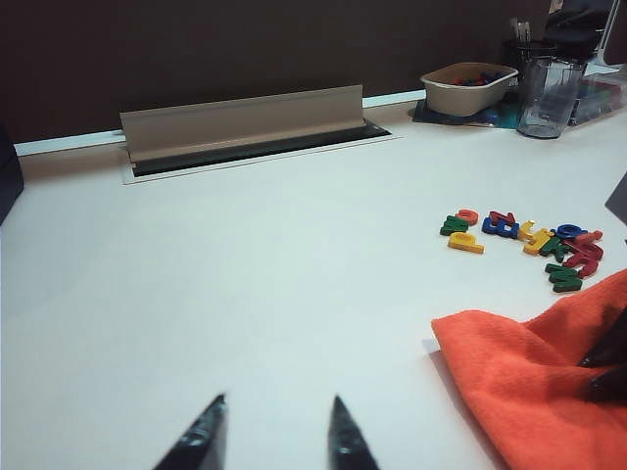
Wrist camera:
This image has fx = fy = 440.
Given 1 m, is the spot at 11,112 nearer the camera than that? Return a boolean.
true

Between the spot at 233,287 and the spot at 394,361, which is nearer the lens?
the spot at 394,361

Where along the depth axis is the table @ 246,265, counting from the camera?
about 0.395 m

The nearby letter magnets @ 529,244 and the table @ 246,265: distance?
about 0.261 m

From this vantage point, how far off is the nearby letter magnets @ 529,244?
about 0.415 m

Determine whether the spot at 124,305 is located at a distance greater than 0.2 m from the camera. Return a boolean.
true

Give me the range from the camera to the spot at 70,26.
about 0.561 m

